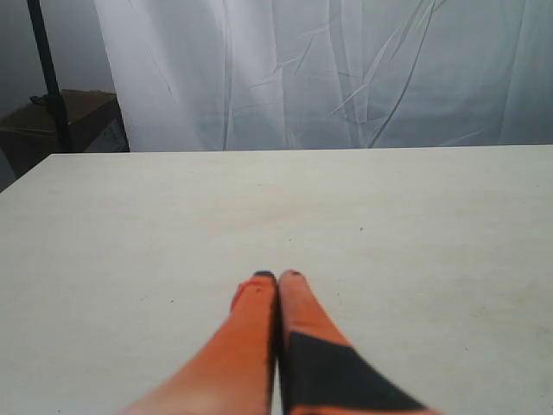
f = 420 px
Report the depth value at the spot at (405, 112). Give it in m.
0.810
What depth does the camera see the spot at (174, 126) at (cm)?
80.8
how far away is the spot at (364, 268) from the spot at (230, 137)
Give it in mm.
471
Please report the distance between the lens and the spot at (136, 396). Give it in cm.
31.4
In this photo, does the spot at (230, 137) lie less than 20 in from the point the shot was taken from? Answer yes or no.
no
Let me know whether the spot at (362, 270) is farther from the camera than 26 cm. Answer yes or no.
yes
